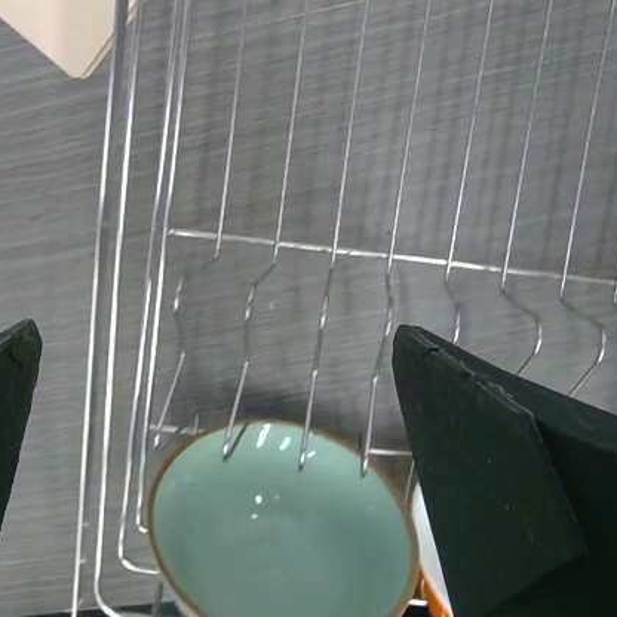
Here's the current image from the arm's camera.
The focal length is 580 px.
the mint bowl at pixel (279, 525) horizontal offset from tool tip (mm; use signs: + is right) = +24
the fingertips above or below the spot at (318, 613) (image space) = above
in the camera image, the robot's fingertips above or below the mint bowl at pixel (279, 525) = above
